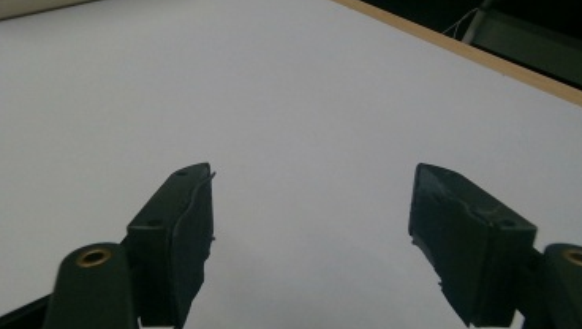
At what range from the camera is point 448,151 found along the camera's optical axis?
0.267 metres

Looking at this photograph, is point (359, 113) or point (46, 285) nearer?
point (46, 285)

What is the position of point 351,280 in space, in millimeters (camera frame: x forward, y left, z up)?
(178, -31, -60)

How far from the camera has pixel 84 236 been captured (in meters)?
0.170

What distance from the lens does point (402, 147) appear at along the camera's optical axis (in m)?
0.260

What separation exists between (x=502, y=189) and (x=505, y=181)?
10mm

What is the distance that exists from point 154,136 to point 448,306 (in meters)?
0.201

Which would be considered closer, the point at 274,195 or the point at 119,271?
the point at 119,271

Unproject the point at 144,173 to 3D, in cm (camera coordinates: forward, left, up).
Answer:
(20.5, 8.8, -0.5)

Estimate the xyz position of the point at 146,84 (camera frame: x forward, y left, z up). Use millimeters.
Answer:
(267, 114, 63)

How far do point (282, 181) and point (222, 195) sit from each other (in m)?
0.039

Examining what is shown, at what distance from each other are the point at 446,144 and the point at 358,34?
186 millimetres

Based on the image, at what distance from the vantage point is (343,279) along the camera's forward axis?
17.7 cm

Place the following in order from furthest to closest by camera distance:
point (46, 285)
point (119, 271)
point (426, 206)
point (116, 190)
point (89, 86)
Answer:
point (89, 86) → point (116, 190) → point (46, 285) → point (426, 206) → point (119, 271)

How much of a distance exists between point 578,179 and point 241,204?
10.14 inches

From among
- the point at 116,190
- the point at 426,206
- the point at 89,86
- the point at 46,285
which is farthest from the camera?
the point at 89,86

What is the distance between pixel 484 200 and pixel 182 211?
0.069 m

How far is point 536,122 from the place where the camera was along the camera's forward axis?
31.6 centimetres

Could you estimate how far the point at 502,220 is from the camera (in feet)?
0.232

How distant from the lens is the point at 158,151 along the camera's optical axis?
0.219 metres

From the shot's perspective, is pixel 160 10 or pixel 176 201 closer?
pixel 176 201

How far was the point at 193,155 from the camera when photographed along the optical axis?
0.726 ft

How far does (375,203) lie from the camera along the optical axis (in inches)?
8.54
